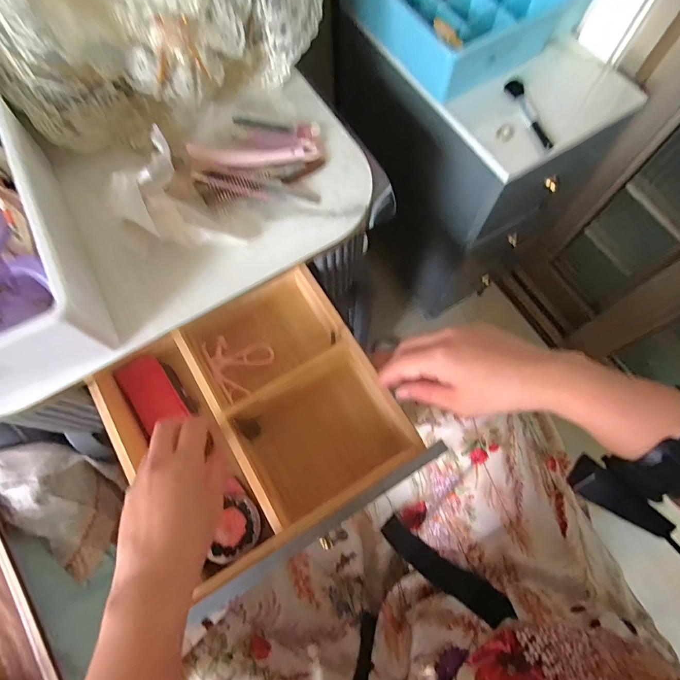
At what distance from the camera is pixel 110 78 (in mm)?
419

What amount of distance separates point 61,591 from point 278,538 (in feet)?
1.120

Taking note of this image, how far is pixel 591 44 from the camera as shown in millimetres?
628

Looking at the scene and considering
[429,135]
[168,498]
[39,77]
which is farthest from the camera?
[429,135]

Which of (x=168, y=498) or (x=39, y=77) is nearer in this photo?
(x=168, y=498)

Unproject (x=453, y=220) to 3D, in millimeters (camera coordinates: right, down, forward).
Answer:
(194, -204, 700)

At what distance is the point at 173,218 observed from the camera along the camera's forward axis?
0.403 meters

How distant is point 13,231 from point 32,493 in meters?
0.361

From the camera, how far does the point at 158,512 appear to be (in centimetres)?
28.7

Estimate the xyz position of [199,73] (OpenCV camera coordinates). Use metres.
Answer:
(-0.154, -0.292, 0.455)

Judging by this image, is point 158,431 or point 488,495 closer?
point 158,431

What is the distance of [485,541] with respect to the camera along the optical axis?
0.473 meters

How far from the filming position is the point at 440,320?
3.617 ft

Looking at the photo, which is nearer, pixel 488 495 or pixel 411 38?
pixel 488 495

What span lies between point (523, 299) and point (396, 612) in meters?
0.911

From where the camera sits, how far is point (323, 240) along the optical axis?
44.4cm

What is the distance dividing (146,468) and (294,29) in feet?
1.531

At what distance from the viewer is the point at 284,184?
1.472 ft

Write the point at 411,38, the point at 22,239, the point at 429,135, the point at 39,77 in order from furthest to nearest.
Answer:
the point at 429,135 → the point at 411,38 → the point at 39,77 → the point at 22,239

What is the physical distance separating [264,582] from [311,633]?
80 mm

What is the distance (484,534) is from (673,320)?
707mm

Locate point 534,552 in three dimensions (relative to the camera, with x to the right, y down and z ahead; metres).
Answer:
(0.215, 0.234, 0.451)

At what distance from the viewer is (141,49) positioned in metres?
0.420
